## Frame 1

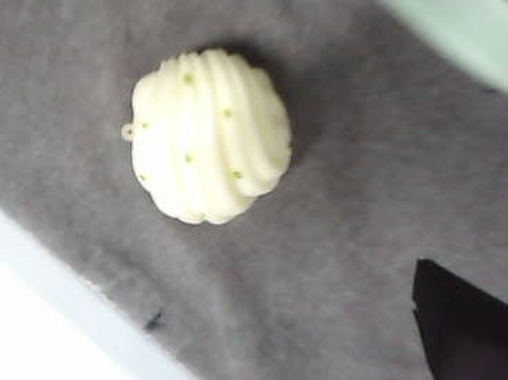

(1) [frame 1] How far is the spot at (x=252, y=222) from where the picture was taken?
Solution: 231mm
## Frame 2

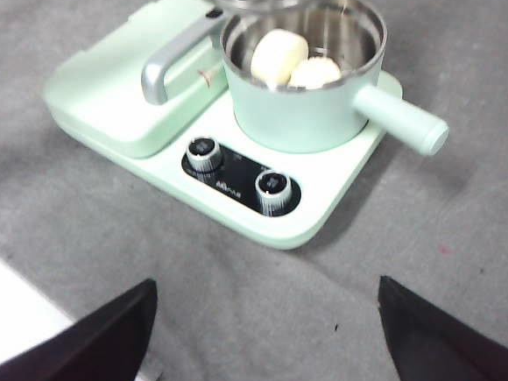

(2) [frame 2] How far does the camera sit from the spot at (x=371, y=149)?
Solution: 408mm
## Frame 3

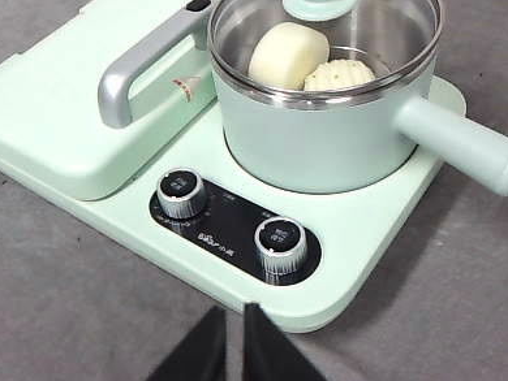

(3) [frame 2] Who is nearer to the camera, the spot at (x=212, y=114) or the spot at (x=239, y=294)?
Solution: the spot at (x=239, y=294)
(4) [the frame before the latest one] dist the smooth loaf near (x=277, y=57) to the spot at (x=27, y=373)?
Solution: 363mm
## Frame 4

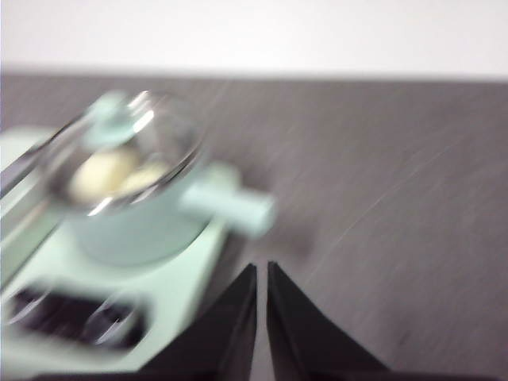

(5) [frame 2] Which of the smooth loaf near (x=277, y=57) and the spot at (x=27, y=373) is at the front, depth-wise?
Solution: the spot at (x=27, y=373)
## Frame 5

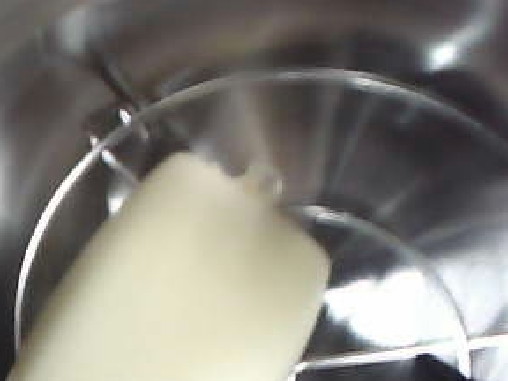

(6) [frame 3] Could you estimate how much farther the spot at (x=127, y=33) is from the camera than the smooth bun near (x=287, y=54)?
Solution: 99mm
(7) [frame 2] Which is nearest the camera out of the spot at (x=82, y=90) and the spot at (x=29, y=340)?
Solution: the spot at (x=29, y=340)
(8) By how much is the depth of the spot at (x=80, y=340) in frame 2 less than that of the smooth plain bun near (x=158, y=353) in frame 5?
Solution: 25mm
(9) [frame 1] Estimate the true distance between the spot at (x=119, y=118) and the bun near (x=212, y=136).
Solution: 47mm
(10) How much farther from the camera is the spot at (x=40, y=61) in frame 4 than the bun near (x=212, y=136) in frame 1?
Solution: 665mm
